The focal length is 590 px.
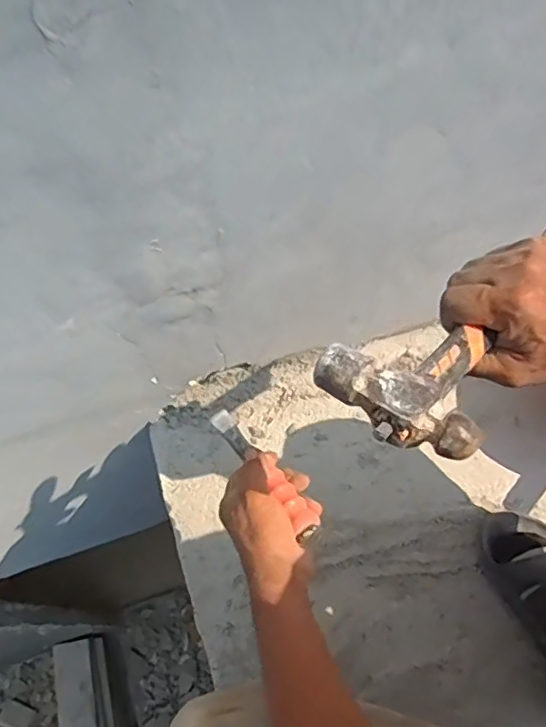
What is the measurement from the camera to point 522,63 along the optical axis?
503 mm

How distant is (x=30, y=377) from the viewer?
659 mm

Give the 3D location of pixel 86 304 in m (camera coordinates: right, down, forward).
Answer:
(-0.178, -0.055, 0.574)

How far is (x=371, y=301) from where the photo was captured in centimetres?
77.3

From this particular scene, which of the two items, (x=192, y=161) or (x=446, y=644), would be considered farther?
(x=446, y=644)

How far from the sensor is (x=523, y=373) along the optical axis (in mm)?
412

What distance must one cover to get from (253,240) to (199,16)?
0.222 meters

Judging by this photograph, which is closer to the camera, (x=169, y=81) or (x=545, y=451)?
(x=169, y=81)

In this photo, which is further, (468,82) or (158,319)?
(158,319)

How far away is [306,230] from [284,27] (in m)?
0.209

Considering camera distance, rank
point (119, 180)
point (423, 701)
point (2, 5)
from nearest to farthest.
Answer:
point (2, 5) → point (119, 180) → point (423, 701)

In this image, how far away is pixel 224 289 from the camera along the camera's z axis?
639 millimetres

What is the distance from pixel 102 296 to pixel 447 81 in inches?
13.68

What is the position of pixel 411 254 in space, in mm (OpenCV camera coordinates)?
(161, -124, 701)

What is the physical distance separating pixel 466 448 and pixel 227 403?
0.570 meters

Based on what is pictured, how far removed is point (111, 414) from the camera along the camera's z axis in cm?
82.2

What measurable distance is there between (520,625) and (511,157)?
1.857 ft

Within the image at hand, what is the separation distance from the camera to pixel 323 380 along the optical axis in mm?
389

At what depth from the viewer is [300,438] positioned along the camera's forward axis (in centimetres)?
85.4

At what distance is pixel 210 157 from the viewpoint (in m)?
0.473

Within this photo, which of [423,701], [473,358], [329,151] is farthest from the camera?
[423,701]

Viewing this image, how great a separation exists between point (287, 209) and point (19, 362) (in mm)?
321

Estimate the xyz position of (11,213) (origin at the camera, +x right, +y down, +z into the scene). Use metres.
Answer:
(-0.194, -0.109, 0.451)
